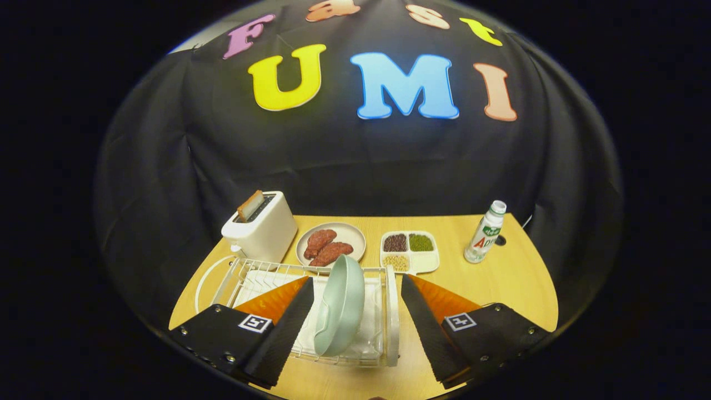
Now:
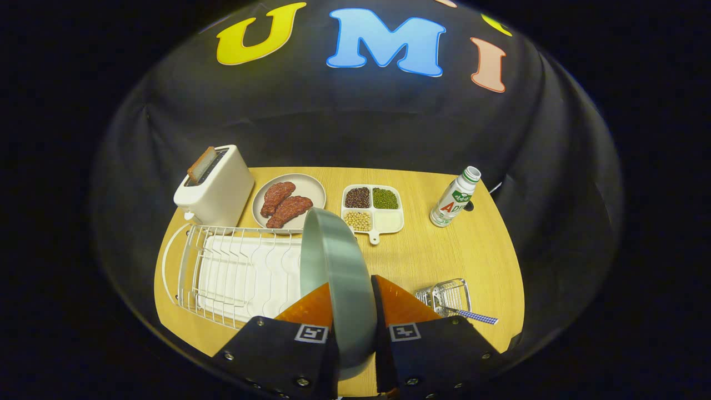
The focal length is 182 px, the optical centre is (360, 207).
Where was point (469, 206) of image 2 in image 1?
[500, 241]
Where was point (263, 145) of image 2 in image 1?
[305, 196]
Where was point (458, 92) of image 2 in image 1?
[475, 129]
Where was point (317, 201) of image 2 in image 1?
[357, 246]
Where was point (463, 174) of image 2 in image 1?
[490, 209]
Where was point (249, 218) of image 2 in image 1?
[292, 258]
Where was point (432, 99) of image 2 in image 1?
[453, 143]
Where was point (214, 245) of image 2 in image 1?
[256, 278]
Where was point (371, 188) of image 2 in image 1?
[407, 234]
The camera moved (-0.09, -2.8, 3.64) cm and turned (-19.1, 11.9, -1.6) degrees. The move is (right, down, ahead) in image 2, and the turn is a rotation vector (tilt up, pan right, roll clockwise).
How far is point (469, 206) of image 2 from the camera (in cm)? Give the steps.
Same point in image 1: (500, 241)
Lens distortion: too large to triangulate
Estimated depth ≈ 50.9 cm
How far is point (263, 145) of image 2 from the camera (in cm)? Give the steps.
Same point in image 1: (305, 196)
Lens distortion: too large to triangulate
Estimated depth ≈ 55.2 cm
